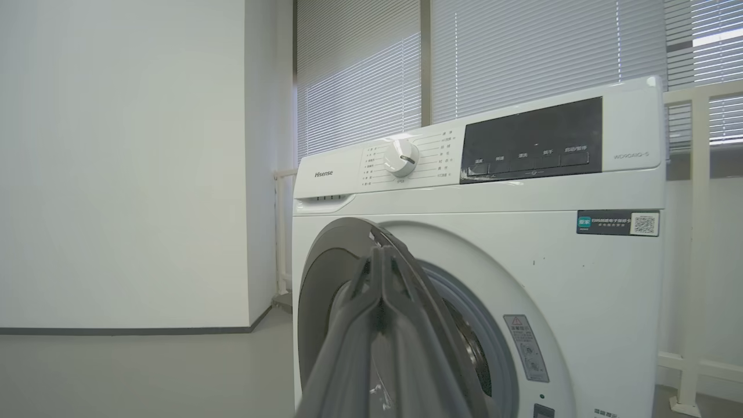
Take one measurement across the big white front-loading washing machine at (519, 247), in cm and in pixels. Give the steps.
Real size: about 50.7 cm
Edge pixels: (292, 247), (662, 247)
Apparent size = 662 - 292 = 370 px
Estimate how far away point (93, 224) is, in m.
1.297
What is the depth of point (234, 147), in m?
1.389
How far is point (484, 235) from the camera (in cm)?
33.0
